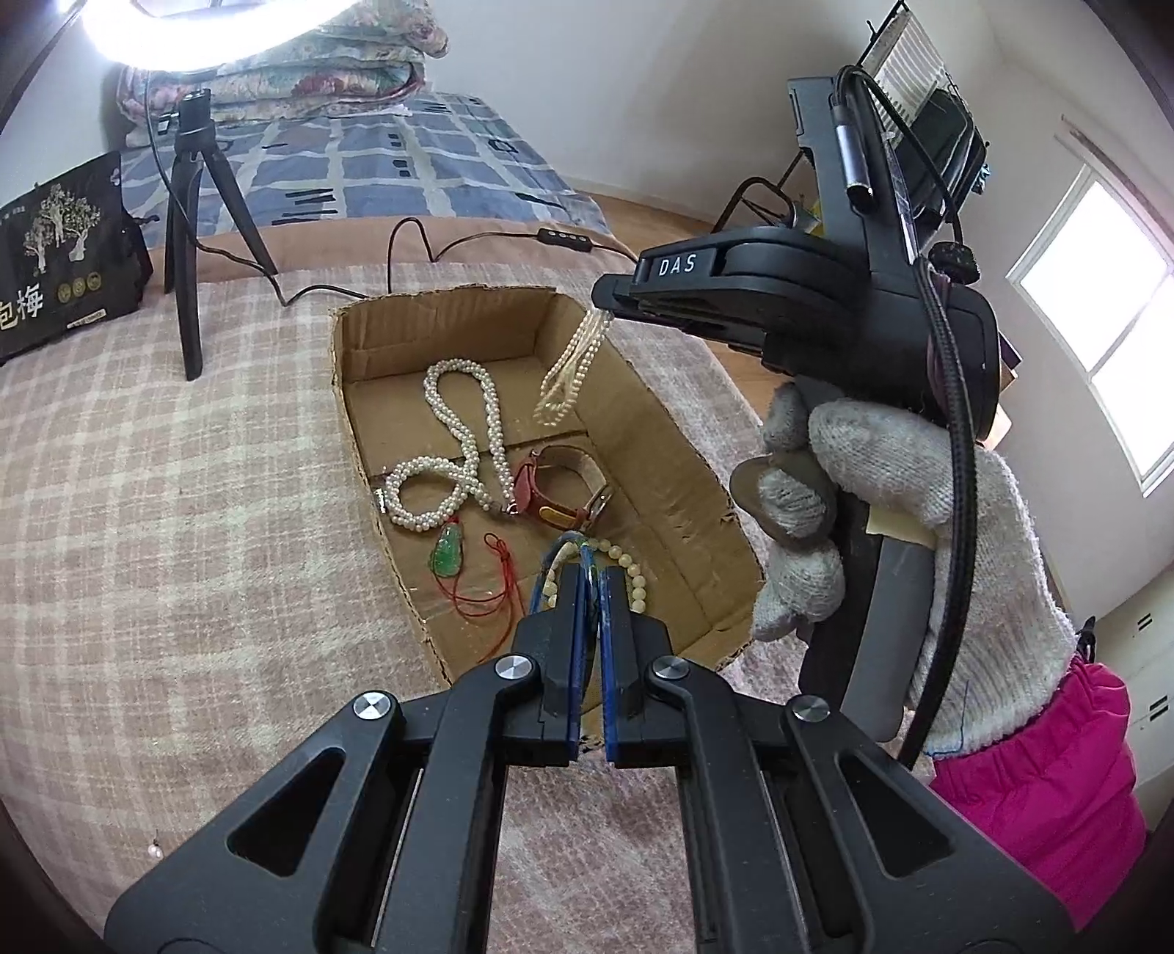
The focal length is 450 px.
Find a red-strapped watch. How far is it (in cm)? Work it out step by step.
Pixel: (532, 501)
Edges: (519, 465), (604, 506)
Span in the image = sqrt((604 - 519)^2 + (506 - 465)^2) = 94 px
Physical span: about 5.2 cm
Depth = focal length * physical span / span in the image = 450 * 5.2 / 94 = 24.9 cm
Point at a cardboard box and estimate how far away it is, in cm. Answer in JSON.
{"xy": [670, 511], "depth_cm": 27.7}
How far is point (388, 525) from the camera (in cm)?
22.4
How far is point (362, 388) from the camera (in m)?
0.267
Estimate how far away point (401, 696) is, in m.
0.180
